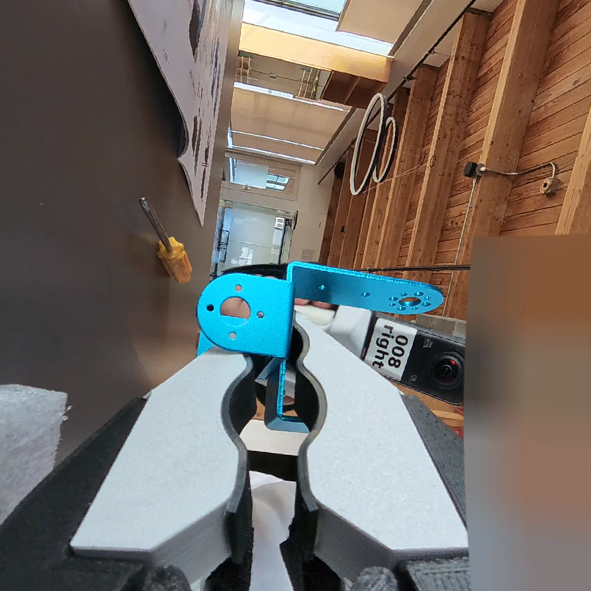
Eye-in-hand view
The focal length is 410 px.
In camera coordinates, the spot at pixel (x=209, y=176) has a depth of 527 mm.
Judging by eye, the spot at pixel (x=401, y=422) is 85 mm from the camera.
The photo places the spot at pixel (x=380, y=525) at a depth of 63 mm.
